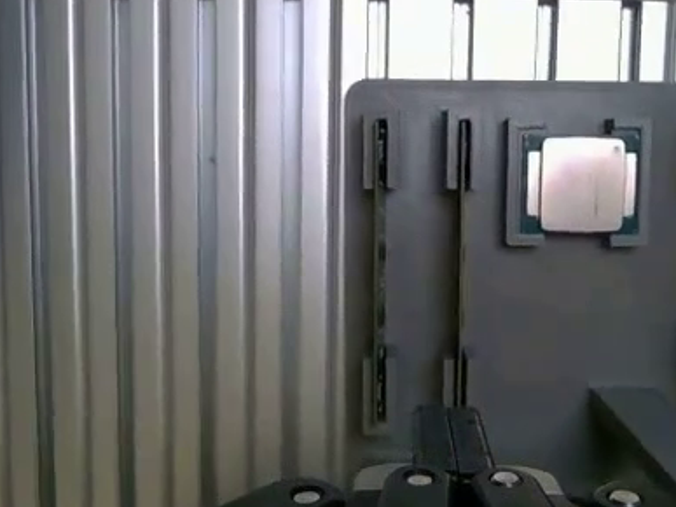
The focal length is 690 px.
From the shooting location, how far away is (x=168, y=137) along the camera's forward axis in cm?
33.1

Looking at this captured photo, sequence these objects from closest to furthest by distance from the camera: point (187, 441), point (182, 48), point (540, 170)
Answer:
point (540, 170), point (182, 48), point (187, 441)

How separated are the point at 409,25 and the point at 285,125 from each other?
7.5cm

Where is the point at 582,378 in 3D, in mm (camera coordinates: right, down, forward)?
(117, 60, 322)

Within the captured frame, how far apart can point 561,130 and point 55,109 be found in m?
0.238

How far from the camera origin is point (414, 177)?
1.041 feet

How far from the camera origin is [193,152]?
0.331 meters

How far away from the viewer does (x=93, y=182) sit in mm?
335

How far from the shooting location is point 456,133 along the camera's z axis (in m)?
0.292

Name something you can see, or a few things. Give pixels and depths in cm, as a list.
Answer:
- ram [460,263]: 31.3 cm
- holder [582,327]: 31.9 cm

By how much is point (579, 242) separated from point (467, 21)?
0.116 m

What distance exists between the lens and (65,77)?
1.082 feet

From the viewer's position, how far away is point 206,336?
340 millimetres

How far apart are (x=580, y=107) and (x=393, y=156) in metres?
0.092

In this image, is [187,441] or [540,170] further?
[187,441]

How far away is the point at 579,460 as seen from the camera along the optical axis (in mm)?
327

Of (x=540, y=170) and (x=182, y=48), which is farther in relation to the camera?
(x=182, y=48)

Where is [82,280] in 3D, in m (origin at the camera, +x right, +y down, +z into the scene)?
(-0.122, 0.013, 0.340)
